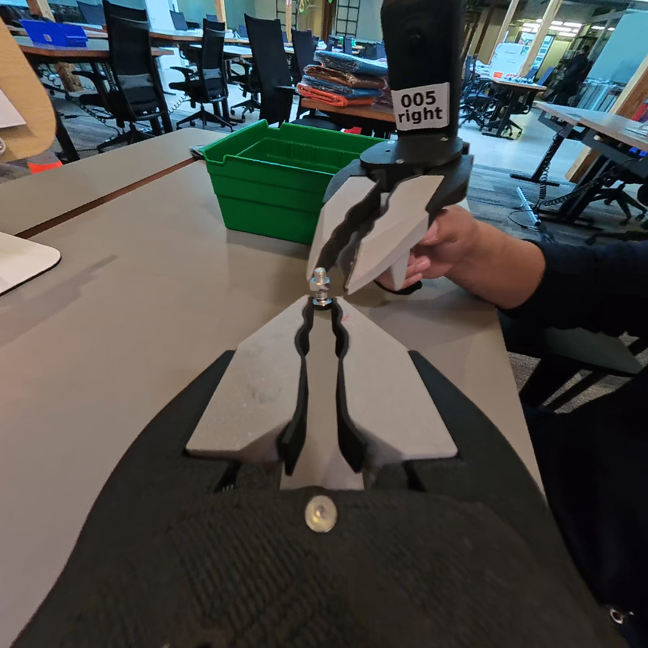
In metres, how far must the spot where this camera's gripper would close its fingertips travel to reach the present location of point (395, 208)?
0.068

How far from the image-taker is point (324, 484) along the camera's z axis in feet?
0.602

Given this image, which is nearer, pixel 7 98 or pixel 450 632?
pixel 450 632

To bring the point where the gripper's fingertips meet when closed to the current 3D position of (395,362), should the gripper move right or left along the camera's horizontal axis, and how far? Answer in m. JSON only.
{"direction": "right", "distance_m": 0.024}

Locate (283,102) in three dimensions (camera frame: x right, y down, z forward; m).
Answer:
(-0.274, -1.492, 1.834)

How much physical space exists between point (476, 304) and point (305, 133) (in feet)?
1.286

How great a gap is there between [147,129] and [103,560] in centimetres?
418.6

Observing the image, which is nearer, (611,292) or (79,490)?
(79,490)

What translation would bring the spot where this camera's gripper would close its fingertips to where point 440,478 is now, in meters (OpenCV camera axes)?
(0.026, 0.048, -0.094)

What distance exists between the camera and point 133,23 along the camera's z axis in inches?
79.19

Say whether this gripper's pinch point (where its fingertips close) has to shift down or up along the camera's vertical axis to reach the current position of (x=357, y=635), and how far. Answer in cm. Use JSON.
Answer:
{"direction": "down", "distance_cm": 5.7}

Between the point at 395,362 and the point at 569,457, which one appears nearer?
the point at 395,362

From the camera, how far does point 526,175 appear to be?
3353mm

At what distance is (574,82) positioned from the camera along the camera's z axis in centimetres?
450.9

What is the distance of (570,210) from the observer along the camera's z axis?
253.2cm

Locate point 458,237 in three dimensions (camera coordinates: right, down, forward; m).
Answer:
(0.122, -0.079, 0.247)

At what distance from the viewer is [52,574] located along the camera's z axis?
5.59 inches

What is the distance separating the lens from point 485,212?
2520 millimetres

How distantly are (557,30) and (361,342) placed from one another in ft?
27.695

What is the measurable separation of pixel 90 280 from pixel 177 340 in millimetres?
142

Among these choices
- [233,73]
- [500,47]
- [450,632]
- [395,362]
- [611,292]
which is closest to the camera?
[450,632]

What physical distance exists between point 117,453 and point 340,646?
20.9 cm

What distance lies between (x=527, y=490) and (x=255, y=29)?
2.559m

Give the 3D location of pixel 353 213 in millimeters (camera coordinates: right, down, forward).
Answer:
(19, -71, 175)

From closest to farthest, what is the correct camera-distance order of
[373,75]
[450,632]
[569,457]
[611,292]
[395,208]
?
1. [450,632]
2. [395,208]
3. [569,457]
4. [611,292]
5. [373,75]

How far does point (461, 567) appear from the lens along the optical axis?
0.043 meters

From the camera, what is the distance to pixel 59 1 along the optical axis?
4.193 metres
